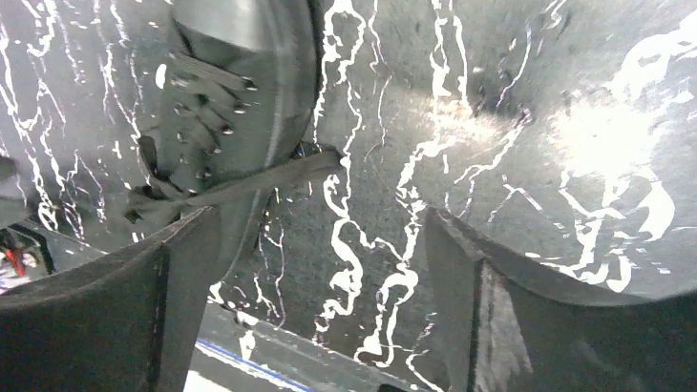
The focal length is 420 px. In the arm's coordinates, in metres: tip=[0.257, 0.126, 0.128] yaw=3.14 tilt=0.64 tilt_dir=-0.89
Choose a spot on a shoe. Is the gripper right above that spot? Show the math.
Shoe: pixel (239, 95)
Where the gripper would land: (406, 132)
Offset right in the picture ≈ -0.085 m
Offset up in the picture ≈ 0.023 m
Picture right, in the arm's axes = (cos(yaw), sin(yaw)) = (cos(3.14), sin(3.14)) = (-1.000, 0.002)
Picture up, in the arm's axes = (-sin(yaw), cos(yaw)) = (-0.002, -1.000)
Move = offset right * picture right + offset up * picture up = -0.085 * (-1.000, 0.002) + 0.023 * (-0.002, -1.000) = (0.085, -0.023) m
Goal = tip + move = (0.257, 0.126) + (0.085, -0.023) = (0.342, 0.103) m
Length of the move = sqrt(0.085^2 + (-0.023)^2) = 0.088 m
Lined up (within 0.02 m)? 0.088 >= 0.02, so no
